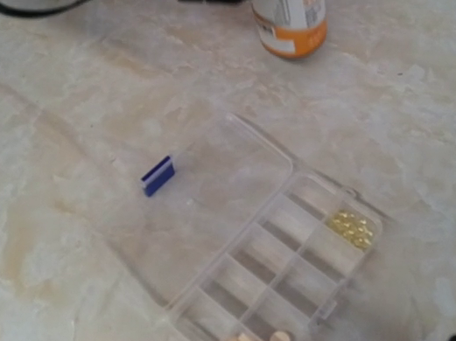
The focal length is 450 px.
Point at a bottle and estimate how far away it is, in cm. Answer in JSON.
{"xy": [291, 11], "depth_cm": 29.0}
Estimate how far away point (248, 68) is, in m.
0.355
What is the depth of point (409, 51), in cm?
36.6
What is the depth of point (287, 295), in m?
0.252
